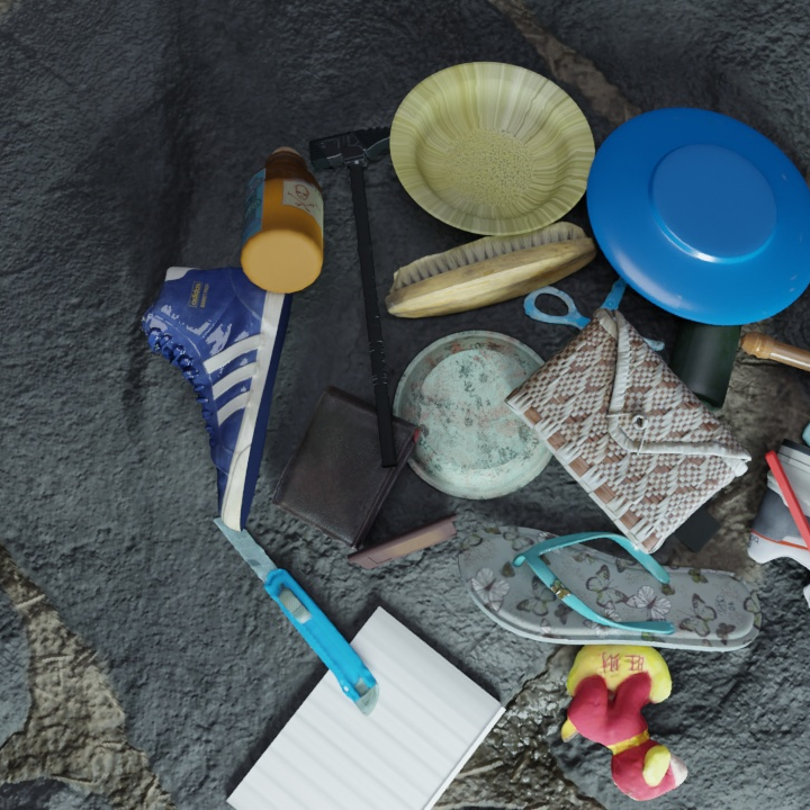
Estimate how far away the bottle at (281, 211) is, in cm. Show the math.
Opposite edges: (293, 149), (272, 293)
Physical size parallel to the image plane ≈ 12.7 cm
Apparent size = √((293 - 272)² + (293 - 149)²) = 146 px
Focal length ≈ 1030 px
Distance = focal length · physical size / apparent size = 1030 · 12.7 / 146 = 89.6 cm
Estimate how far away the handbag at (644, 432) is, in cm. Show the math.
Opposite edges: (559, 351), (698, 508)
Physical size parallel to the image plane ≈ 17.8 cm
Apparent size = √((698 - 559)² + (508 - 351)²) = 210 px
Distance = focal length · physical size / apparent size = 1030 · 17.8 / 210 = 87.3 cm
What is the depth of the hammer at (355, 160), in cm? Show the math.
Opposite edges: (370, 127), (381, 465)
Physical size parallel to the image plane ≈ 29.7 cm
Apparent size = √((381 - 370)² + (465 - 127)²) = 338 px
Distance = focal length · physical size / apparent size = 1030 · 29.7 / 338 = 90.5 cm
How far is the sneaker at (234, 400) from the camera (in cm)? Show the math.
Opposite edges: (269, 291), (225, 525)
Physical size parallel to the image plane ≈ 20.7 cm
Apparent size = √((269 - 225)² + (525 - 291)²) = 238 px
Distance = focal length · physical size / apparent size = 1030 · 20.7 / 238 = 89.6 cm
